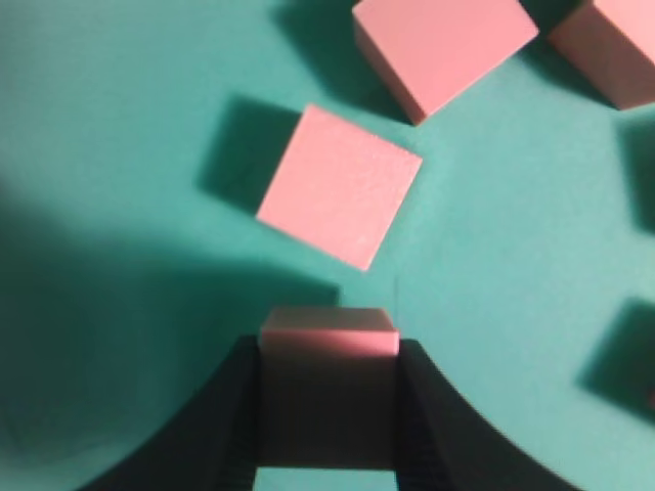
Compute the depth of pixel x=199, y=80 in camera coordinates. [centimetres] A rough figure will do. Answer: 15 cm
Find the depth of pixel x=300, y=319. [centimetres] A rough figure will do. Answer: 12 cm
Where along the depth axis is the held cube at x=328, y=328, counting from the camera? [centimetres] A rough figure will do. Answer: 11 cm
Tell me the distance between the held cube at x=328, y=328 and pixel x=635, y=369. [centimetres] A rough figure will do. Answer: 10 cm
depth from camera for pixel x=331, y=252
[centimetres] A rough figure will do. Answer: 12 cm
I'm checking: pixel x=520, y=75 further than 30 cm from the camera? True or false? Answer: false
